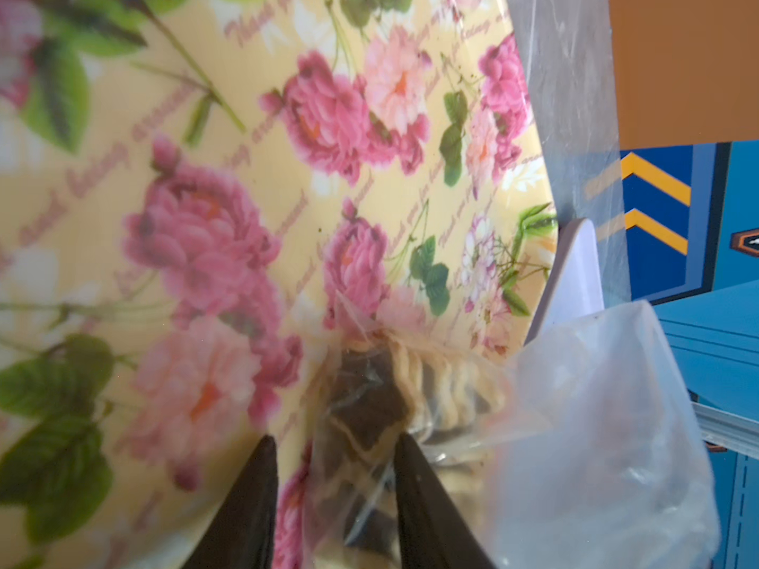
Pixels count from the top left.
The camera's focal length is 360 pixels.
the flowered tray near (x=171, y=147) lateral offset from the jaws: 3.6 centimetres left
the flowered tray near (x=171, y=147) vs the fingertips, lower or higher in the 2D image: higher
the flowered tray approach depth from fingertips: 1.5 centimetres
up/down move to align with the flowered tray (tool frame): 7.3 centimetres up
